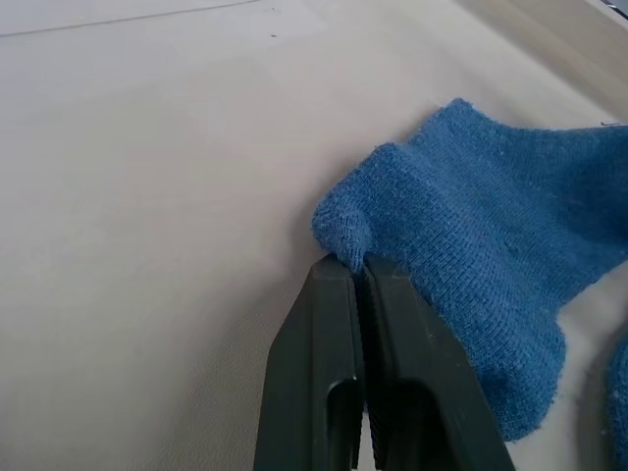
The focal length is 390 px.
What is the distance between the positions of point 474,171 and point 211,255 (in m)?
0.10

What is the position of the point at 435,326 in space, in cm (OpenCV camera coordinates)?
(2.1, 1.6, 6.7)

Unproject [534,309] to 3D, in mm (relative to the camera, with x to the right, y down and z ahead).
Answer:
(60, 20, 105)

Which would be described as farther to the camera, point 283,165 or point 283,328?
point 283,165

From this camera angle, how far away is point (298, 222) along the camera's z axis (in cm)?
11.0

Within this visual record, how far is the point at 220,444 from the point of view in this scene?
0.242ft

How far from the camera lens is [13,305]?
7.6 centimetres

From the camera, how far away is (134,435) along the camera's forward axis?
7.1 cm

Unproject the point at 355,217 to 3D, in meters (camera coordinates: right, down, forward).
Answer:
(0.010, -0.005, 0.097)

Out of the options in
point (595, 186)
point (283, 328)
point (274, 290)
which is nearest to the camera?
point (283, 328)

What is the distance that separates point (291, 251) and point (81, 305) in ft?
0.16

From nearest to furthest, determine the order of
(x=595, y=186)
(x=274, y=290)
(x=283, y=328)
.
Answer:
(x=283, y=328), (x=274, y=290), (x=595, y=186)

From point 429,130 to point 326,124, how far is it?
3.8 cm

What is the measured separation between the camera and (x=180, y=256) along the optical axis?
0.09 m

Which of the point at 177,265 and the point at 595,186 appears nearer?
the point at 177,265

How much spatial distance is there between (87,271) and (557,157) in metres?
0.15

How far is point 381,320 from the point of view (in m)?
0.07

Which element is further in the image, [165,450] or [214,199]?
[214,199]

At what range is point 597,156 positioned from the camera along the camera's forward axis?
13.6cm

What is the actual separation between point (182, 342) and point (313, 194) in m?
0.06

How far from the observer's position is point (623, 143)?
13.4 cm

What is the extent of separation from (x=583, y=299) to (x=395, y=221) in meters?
0.08

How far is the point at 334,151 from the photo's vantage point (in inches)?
5.14
